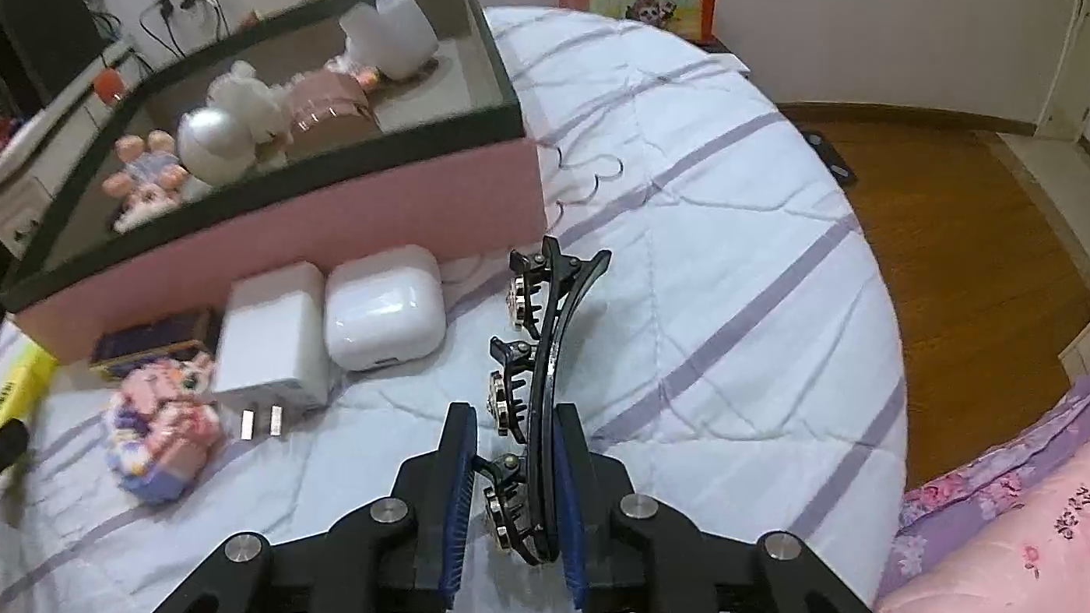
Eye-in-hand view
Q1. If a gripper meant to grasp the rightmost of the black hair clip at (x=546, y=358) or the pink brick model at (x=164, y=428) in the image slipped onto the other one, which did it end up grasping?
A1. The pink brick model.

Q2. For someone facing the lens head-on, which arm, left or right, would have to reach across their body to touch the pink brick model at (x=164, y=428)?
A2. Left.

